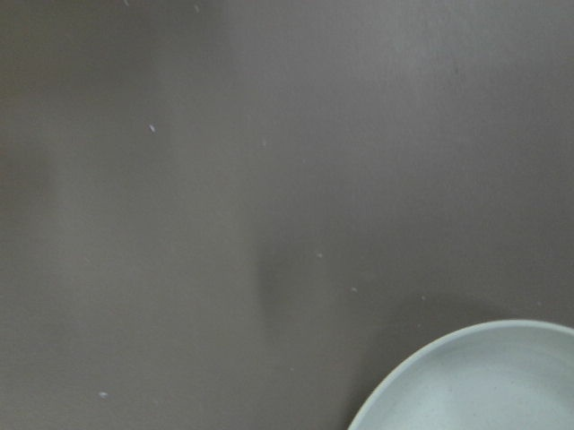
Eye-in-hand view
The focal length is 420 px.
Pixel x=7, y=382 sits 18.0cm from the camera.
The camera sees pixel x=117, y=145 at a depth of 20.6cm.
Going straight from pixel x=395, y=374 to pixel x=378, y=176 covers 10.0cm.
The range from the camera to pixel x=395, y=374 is 18.9cm.
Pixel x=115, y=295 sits 19.4cm from the camera.
